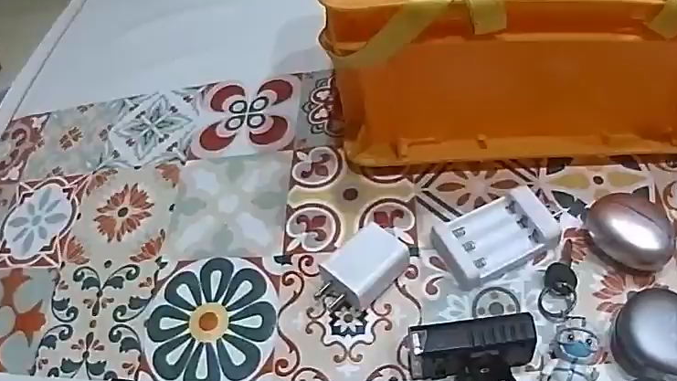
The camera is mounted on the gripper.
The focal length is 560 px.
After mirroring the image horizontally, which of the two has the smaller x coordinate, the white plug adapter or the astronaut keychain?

The astronaut keychain.

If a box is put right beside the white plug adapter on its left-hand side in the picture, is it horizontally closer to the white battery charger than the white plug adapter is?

No.

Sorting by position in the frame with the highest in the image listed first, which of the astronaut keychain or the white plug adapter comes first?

The white plug adapter.

